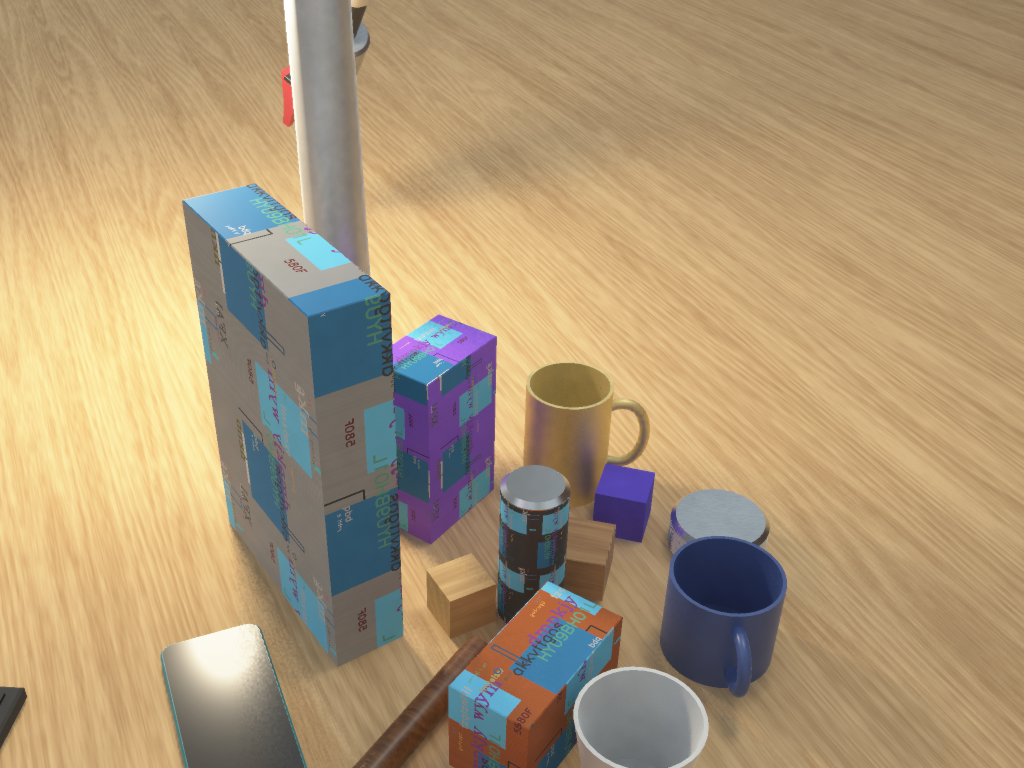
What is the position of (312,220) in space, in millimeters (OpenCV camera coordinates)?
(-174, -143, 986)

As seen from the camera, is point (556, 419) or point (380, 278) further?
point (380, 278)

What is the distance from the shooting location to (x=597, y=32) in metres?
2.292

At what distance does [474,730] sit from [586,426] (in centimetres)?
31.5

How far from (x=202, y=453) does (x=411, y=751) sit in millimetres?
423

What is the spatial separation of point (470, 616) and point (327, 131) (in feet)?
1.380

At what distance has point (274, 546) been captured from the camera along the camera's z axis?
2.983 feet

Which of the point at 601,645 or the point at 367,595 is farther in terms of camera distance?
the point at 367,595

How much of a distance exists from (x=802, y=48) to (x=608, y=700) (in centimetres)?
178.4

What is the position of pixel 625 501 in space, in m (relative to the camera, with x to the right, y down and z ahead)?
(0.098, 0.102, 0.976)

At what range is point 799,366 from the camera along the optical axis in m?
1.247

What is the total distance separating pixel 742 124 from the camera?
73.75 inches

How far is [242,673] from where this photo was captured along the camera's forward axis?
0.849m

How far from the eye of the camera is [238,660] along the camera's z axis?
2.821 feet

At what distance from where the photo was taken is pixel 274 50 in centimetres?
214.0

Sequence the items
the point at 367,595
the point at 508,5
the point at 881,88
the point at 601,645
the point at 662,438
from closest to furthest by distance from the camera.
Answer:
the point at 601,645 → the point at 367,595 → the point at 662,438 → the point at 881,88 → the point at 508,5

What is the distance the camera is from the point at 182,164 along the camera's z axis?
167.4 cm
